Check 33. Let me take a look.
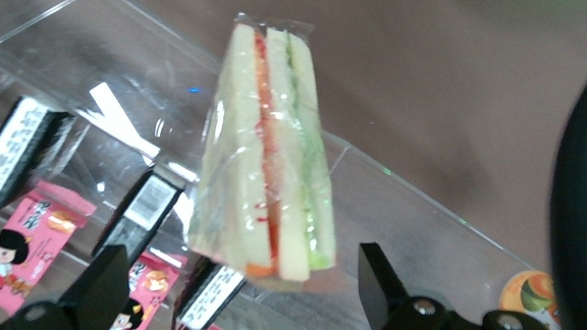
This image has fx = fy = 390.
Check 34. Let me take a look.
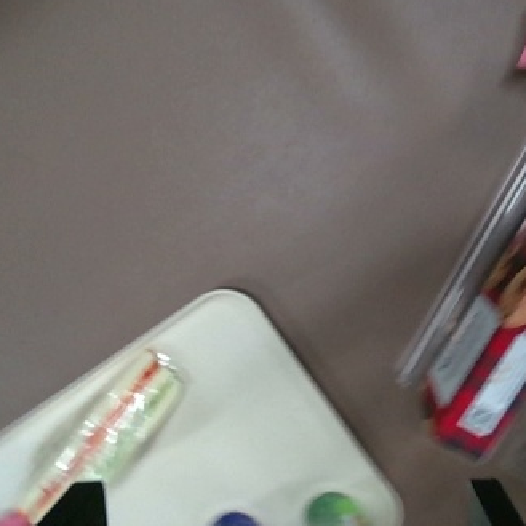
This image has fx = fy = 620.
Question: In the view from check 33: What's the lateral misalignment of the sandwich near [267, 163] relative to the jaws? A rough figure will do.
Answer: 8 millimeters right or so.

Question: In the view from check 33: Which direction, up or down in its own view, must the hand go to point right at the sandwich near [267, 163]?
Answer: Nudge it up.

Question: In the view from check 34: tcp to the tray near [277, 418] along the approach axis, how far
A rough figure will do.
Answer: 364 millimeters in the pointing direction.

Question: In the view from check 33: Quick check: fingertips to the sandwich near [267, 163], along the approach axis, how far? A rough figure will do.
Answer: 23 millimeters more.

